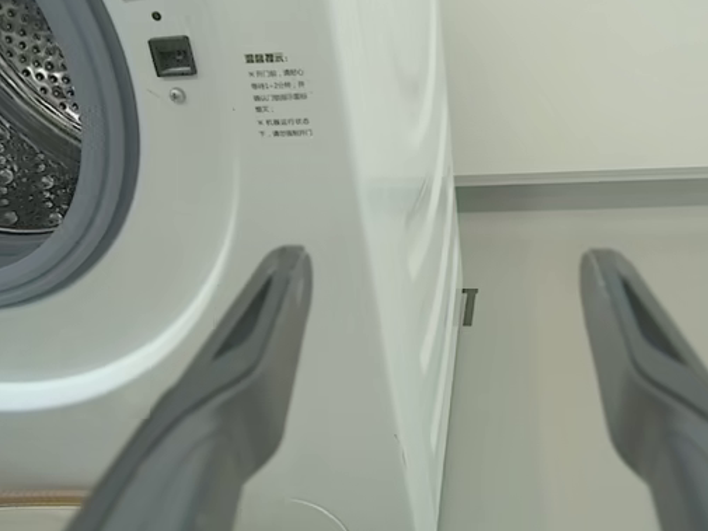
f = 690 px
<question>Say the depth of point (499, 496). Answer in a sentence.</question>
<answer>Point (499, 496) sits 62 centimetres from the camera.</answer>
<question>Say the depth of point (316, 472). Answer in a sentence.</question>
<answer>Point (316, 472) sits 48 centimetres from the camera.</answer>
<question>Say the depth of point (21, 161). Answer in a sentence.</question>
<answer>Point (21, 161) sits 67 centimetres from the camera.</answer>
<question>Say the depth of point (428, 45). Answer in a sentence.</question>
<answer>Point (428, 45) sits 58 centimetres from the camera.</answer>
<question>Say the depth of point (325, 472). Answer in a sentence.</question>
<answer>Point (325, 472) sits 47 centimetres from the camera.</answer>
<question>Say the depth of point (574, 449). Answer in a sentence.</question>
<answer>Point (574, 449) sits 64 centimetres from the camera.</answer>
